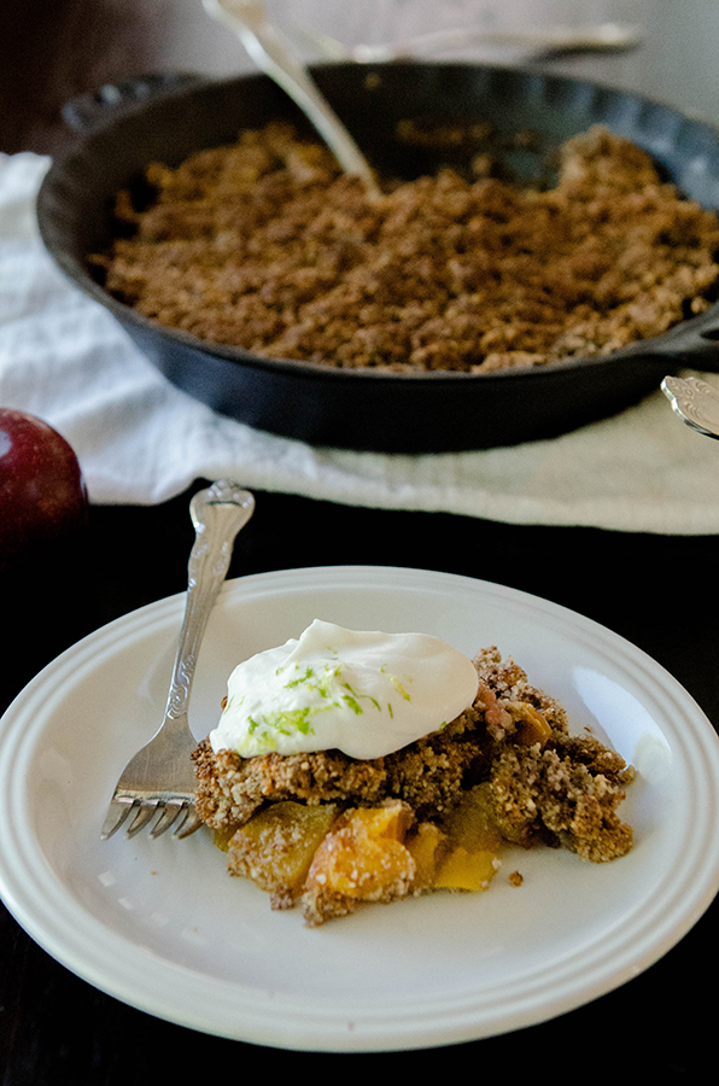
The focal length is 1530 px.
Q: What size is the baked fruit filling @ [415, 805] along its longest edge, in cm? Number only.
A: 11.2
Q: Measure the whipped cream dollop for me, longest side. I need it in cm. Number only.
A: 7.0
Q: So how far away from us is the baked fruit filling @ [415, 805] in this picture, in cm? Number only.
A: 41.3
Q: Is the ornate fork handle @ [204, 577] farther from the camera than the skillet handle @ [121, 98], or is it the other way around?
A: skillet handle
